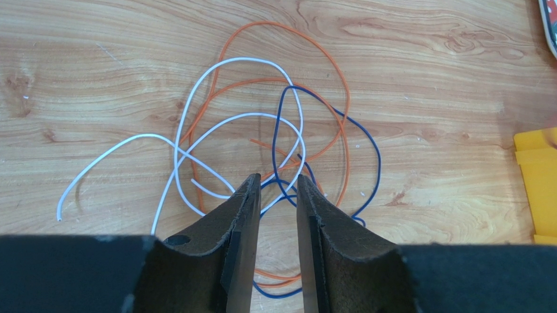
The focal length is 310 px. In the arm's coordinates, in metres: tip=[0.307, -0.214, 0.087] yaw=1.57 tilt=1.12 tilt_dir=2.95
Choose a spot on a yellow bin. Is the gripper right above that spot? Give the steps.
Yellow bin: pixel (550, 165)
Where the gripper would land: (239, 193)
Gap right in the picture: about 0.309 m
Gap up in the picture: about 0.034 m
Picture right, in the arm's axes = (cos(yaw), sin(yaw)) = (cos(1.57), sin(1.57)) = (0.001, 1.000)
Picture up, in the arm's axes = (-sin(yaw), cos(yaw)) = (-1.000, 0.001)
Move = gap right * picture right + gap up * picture up = 0.309 * (0.001, 1.000) + 0.034 * (-1.000, 0.001) = (-0.034, 0.309) m
New position = tip + move = (0.307, -0.214) + (-0.034, 0.309) = (0.273, 0.095) m
Length of the move = sqrt((-0.034)^2 + 0.309^2) = 0.311 m
Lined up (within 0.02 m)? 0.311 >= 0.02, so no
